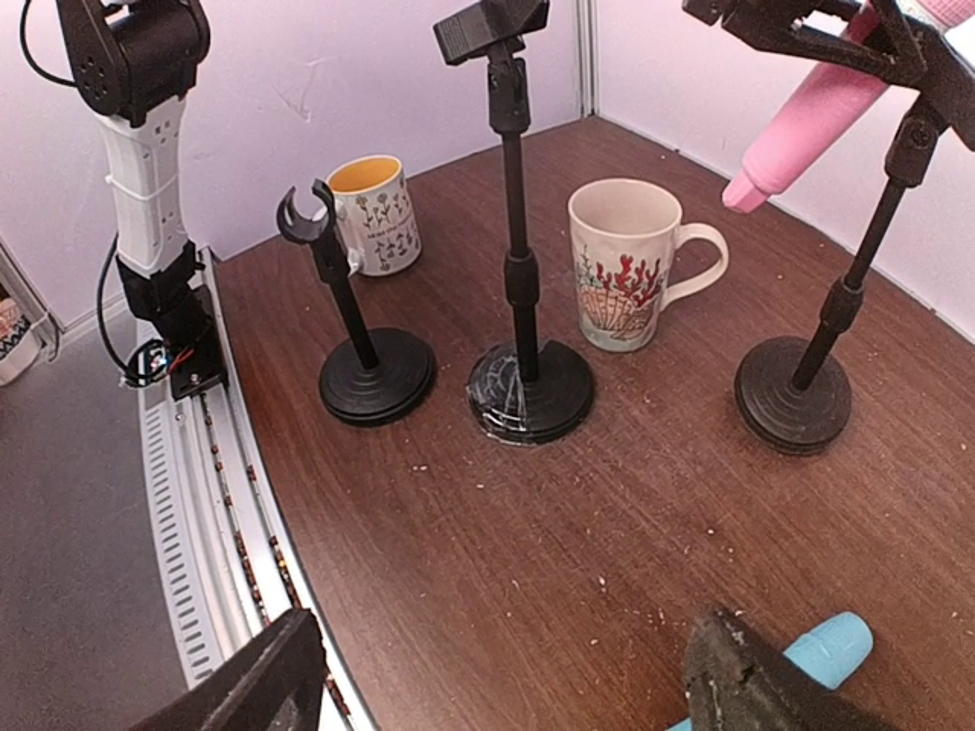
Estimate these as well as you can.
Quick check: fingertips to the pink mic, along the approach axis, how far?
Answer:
162mm
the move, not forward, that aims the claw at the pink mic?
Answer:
Right: 160mm / up: 129mm
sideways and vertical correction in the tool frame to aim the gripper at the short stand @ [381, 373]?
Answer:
Left: 106mm / down: 109mm
